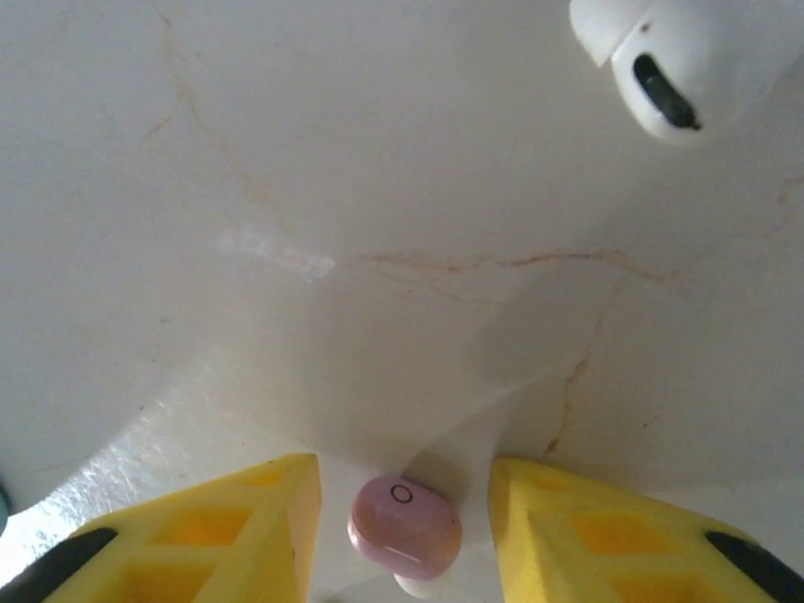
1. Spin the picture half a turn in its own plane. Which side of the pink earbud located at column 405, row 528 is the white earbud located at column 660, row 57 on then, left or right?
left
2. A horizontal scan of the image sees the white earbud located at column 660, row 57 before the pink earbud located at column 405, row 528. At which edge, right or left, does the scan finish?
left
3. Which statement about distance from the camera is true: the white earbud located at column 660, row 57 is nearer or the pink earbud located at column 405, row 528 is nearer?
the white earbud is nearer
